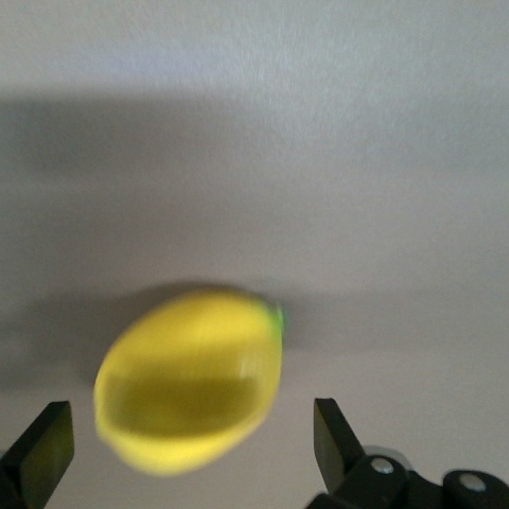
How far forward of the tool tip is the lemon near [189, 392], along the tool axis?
10 millimetres.

